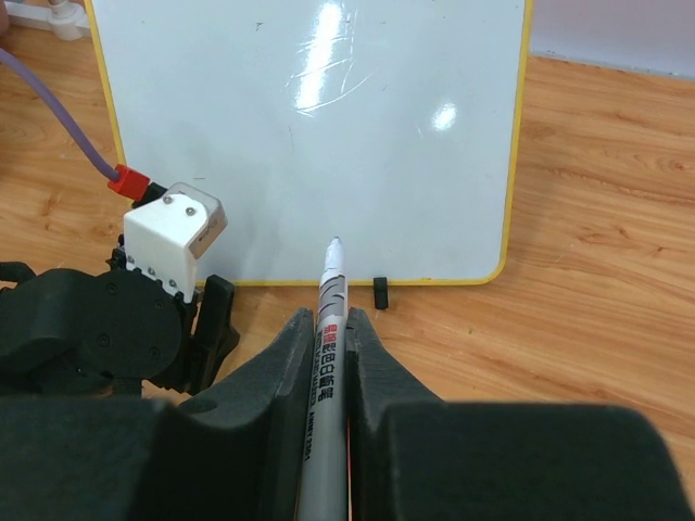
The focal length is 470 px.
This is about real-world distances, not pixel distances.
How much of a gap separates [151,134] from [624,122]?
0.538m

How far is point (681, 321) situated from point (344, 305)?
0.433 meters

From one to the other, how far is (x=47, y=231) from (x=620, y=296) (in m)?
0.626

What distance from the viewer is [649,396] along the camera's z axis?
40.6cm

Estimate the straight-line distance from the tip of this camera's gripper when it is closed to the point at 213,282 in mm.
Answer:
214

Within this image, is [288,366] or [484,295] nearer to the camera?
[288,366]

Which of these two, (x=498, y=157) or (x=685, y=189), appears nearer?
(x=498, y=157)

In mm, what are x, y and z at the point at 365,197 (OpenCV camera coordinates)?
(16, -56, 409)

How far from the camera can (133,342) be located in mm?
230

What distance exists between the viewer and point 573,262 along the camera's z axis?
0.476 m

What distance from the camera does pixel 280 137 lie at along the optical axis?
39.5 cm

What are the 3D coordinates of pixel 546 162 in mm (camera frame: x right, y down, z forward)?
(234, -115, 541)

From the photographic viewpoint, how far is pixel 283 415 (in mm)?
76

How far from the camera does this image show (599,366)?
42.2 centimetres

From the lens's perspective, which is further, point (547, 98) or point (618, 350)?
point (547, 98)

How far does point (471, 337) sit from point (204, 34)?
35.2cm

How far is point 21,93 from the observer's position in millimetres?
663

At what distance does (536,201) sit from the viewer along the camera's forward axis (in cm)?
51.5

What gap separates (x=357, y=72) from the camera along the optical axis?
14.55 inches

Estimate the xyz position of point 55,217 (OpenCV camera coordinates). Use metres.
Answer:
(-0.344, -0.051, 0.548)

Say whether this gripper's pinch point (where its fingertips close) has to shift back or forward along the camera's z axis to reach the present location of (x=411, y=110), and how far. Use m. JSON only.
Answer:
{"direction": "forward", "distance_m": 0.227}

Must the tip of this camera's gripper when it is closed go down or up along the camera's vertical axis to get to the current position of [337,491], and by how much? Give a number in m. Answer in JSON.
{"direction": "down", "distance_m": 0.024}

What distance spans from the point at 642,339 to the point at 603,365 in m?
0.048

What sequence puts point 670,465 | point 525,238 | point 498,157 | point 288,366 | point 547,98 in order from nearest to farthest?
1. point 670,465
2. point 288,366
3. point 498,157
4. point 525,238
5. point 547,98

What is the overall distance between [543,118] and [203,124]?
412 mm

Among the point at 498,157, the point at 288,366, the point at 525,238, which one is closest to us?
the point at 288,366

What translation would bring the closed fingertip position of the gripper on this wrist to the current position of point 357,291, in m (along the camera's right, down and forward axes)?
(0.015, 0.012, 0.322)
